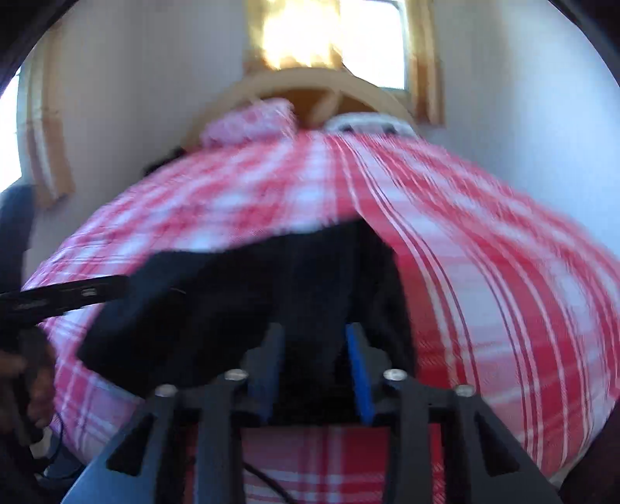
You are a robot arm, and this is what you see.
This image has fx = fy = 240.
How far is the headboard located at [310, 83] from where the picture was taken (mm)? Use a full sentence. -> The headboard located at [310, 83] is at a depth of 1336 millimeters.
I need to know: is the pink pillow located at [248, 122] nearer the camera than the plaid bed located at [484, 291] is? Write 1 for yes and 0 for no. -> 0
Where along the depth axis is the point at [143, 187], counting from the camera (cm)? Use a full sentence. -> Seen from the camera, the point at [143, 187] lies at a depth of 69.7 centimeters.
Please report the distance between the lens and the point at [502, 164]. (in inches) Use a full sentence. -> Measured from the camera, the point at [502, 164] is 51.3 inches away.
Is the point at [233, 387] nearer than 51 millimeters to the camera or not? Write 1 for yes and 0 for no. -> 0
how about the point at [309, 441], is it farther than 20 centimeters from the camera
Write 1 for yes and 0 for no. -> 0
